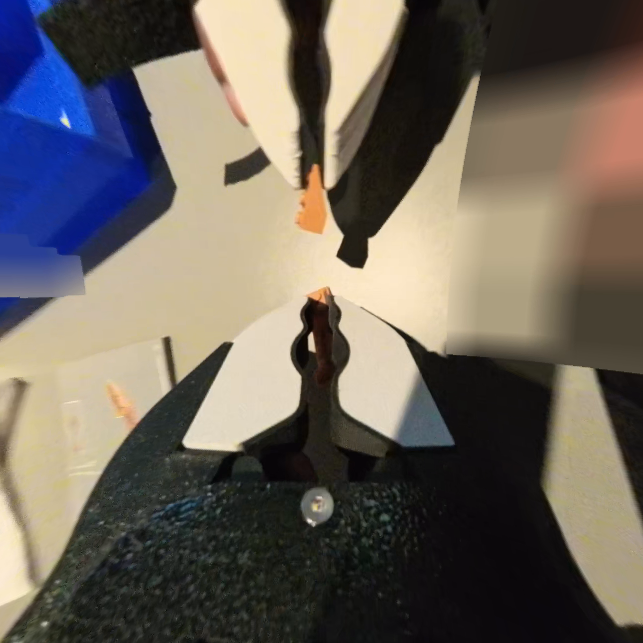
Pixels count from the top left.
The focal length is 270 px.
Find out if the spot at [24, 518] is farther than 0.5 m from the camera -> no
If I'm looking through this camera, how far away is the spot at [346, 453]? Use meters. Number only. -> 0.151
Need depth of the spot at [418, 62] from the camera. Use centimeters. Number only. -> 14.3
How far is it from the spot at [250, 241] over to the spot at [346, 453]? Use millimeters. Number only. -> 143
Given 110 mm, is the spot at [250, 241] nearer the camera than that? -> no
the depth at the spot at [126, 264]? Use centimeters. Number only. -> 21.6
